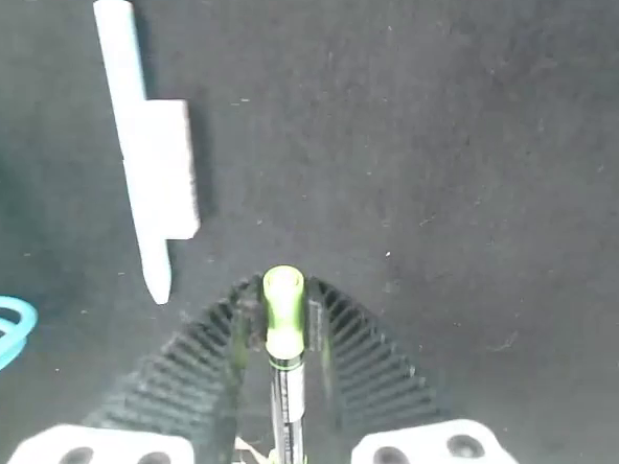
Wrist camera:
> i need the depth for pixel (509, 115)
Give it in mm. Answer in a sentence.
The camera is separated from pixel (509, 115) by 206 millimeters.
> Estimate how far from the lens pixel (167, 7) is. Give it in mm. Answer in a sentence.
From where the picture was taken, pixel (167, 7) is about 194 millimeters away.
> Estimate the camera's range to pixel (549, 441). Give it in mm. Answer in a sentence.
Looking through the camera, pixel (549, 441) is about 276 millimeters away.
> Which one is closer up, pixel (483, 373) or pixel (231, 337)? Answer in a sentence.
Comparing how far pixel (483, 373) and pixel (231, 337) are from the camera, the nearer is pixel (231, 337).
